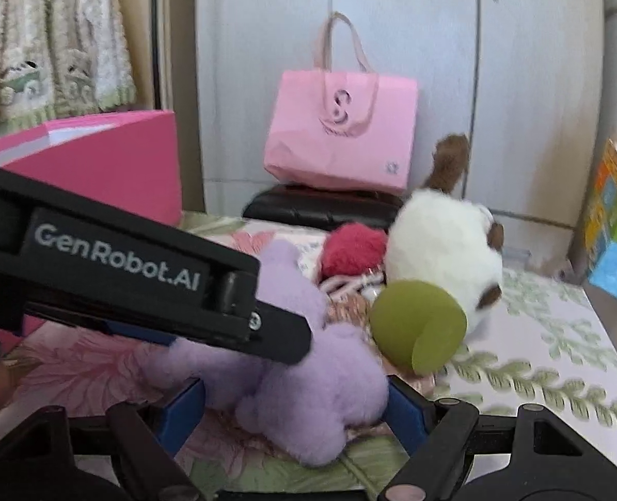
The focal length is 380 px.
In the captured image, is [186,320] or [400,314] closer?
[186,320]

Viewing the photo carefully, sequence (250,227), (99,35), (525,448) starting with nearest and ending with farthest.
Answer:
(525,448) → (250,227) → (99,35)

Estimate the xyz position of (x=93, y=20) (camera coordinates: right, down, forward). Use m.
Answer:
(-0.601, -0.694, 0.841)

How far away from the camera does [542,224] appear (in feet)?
2.93

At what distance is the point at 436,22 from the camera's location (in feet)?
2.48

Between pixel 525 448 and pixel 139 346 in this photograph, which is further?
pixel 139 346

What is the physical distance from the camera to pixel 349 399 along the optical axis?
0.428ft

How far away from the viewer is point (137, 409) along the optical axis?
0.09m

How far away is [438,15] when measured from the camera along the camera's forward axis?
0.75m

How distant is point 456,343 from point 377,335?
0.04 meters

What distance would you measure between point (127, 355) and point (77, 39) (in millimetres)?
1094

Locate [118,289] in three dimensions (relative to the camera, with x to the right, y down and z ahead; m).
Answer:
(-0.035, 0.007, 0.065)

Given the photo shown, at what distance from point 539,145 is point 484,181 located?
0.18 m

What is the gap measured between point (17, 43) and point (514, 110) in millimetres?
1239

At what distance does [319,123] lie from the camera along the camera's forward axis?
0.81 m

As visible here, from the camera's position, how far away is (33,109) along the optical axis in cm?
75.0

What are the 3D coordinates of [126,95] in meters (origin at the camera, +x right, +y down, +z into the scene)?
(-0.519, -0.468, 0.972)

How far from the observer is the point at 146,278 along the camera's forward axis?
70mm

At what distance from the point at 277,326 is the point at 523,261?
1.02m

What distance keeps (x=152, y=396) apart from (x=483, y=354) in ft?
0.61

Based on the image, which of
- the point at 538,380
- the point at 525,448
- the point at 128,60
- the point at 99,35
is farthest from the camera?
the point at 128,60

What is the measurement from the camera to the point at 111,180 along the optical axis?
0.26 metres

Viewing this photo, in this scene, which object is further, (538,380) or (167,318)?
(538,380)
